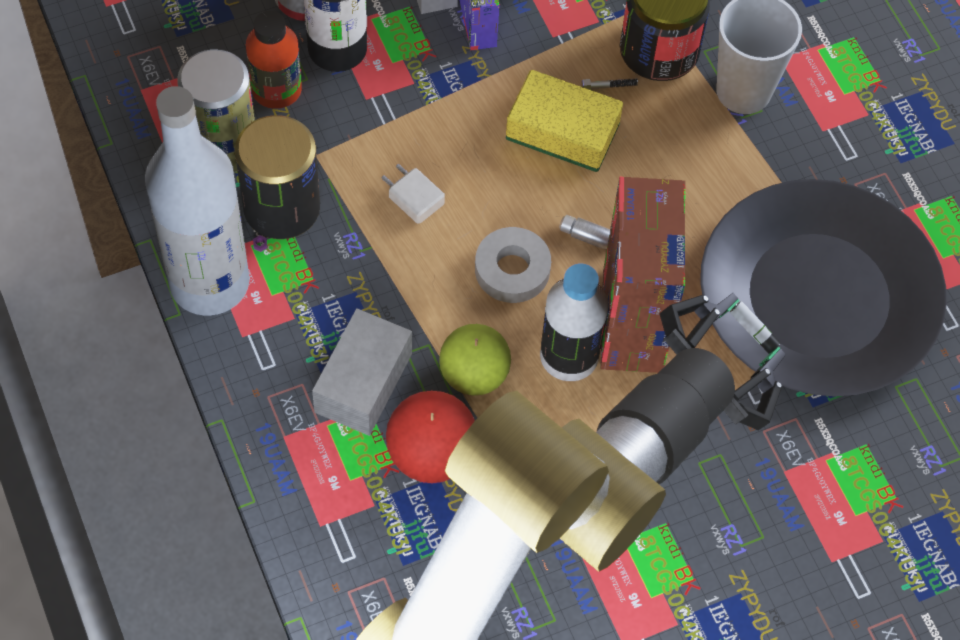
Find out if the plug at column 585, row 231 is farther than 0.77 m from the camera
Return a boolean. Answer: True
How far does the camera sit from the block at column 362, row 372? Round it. Answer: Maybe 1.8 m.
Report the point-to-point distance between the bottle at column 574, row 324 and the block at column 362, row 372. Round it. Answer: Around 0.2 m, point to point.
What's the range from the camera to the bottle at column 574, row 324? Round it. Answer: Close to 1.7 m.
distance from the surface at column 220, row 142 to the surface at column 363, row 359? Round it. Answer: 0.3 m or so.
Please verify whether the lens is less than 1 m from the surface at column 130, row 122. Return a boolean. Answer: False
Does the surface at column 220, row 142 appear closer to the camera than the surface at column 111, row 417 in this picture? Return a boolean. Answer: True
For this image, determine the depth of the surface at column 946, row 236. Round it. Answer: 1.9 m from the camera.
